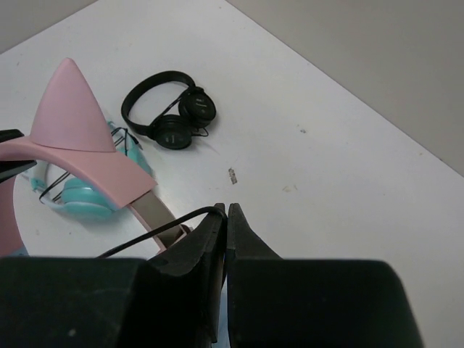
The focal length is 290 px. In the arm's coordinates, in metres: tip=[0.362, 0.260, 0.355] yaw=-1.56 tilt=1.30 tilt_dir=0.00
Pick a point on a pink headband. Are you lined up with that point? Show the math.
Pink headband: at (69, 137)
Where the gripper would land if it went straight down: (226, 271)
Error right in the image ≈ -0.080 m
Error up in the image ≈ 0.030 m
Image right, in the arm's axes = (cos(yaw), sin(yaw)) = (cos(-1.56), sin(-1.56)) = (0.011, -1.000)
Image up, in the arm's axes = (-sin(yaw), cos(yaw)) = (1.000, 0.011)
Move = error right × image right + error up × image up = -0.080 × (0.011, -1.000) + 0.030 × (1.000, 0.011) = (0.029, 0.080) m
Goal = tip + move = (0.362, 0.260) + (0.029, 0.080) = (0.391, 0.340) m
Distance to move = √(0.029² + 0.080²) = 0.085 m
Lined up (within 0.02 m)? 0.085 ≥ 0.02, so no
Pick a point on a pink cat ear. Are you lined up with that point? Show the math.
Pink cat ear: at (69, 122)
Where the gripper would land if it went straight down: (226, 271)
Error right in the image ≈ -0.080 m
Error up in the image ≈ 0.037 m
Image right, in the arm's axes = (cos(yaw), sin(yaw)) = (cos(-1.56), sin(-1.56)) = (0.011, -1.000)
Image up, in the arm's axes = (-sin(yaw), cos(yaw)) = (1.000, 0.011)
Move = error right × image right + error up × image up = -0.080 × (0.011, -1.000) + 0.037 × (1.000, 0.011) = (0.036, 0.080) m
Goal = tip + move = (0.362, 0.260) + (0.036, 0.080) = (0.398, 0.340) m
Distance to move = √(0.036² + 0.080²) = 0.088 m
Lined up (within 0.02 m)? 0.088 ≥ 0.02, so no
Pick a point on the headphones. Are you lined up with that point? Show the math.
Headphones: at (171, 130)
Where the gripper would land if it went straight down: (226, 271)
Error right in the image ≈ -0.099 m
Error up in the image ≈ 0.218 m
Image right, in the arm's axes = (cos(yaw), sin(yaw)) = (cos(-1.56), sin(-1.56)) = (0.011, -1.000)
Image up, in the arm's axes = (-sin(yaw), cos(yaw)) = (1.000, 0.011)
Move = error right × image right + error up × image up = -0.099 × (0.011, -1.000) + 0.218 × (1.000, 0.011) = (0.217, 0.101) m
Goal = tip + move = (0.362, 0.260) + (0.217, 0.101) = (0.579, 0.361) m
Distance to move = √(0.217² + 0.101²) = 0.239 m
Lined up (within 0.02 m)? 0.239 ≥ 0.02, so no
